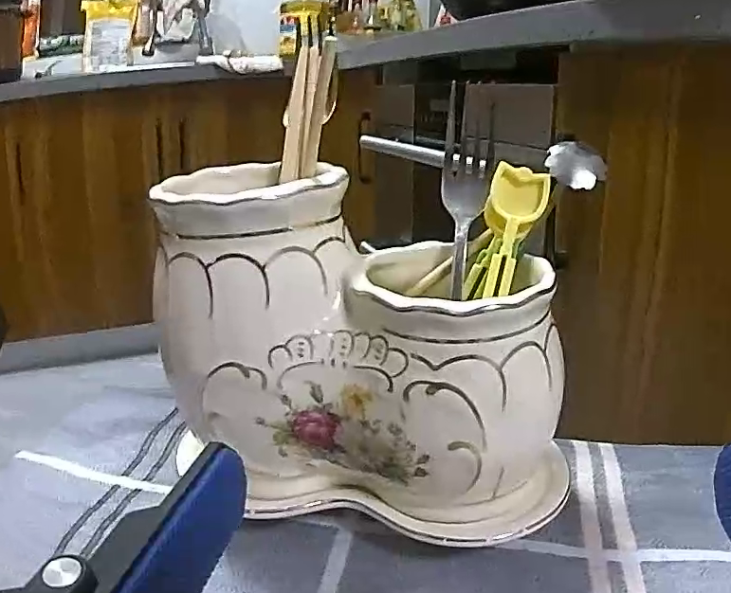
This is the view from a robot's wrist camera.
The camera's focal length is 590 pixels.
Estimate the distance from the camera to the surface at (507, 13). Roughly is fine.
Answer: ~24 inches
please estimate depth for the surface at (367, 581)
Roughly is fine.
Answer: ~9 inches
Give me the range from the camera to the surface at (302, 123). Roughly is fine.
Answer: ~10 inches
Checking: how far is the surface at (550, 387) from my camera right now? Roughly is fine.
Answer: ~8 inches
Does the surface at (249, 310) sit beyond the 11 inches mark from the camera? (Y/N)
Answer: N
how far away is the surface at (302, 123) from the surface at (700, 418)
Roughly is fine.
Answer: ~17 inches
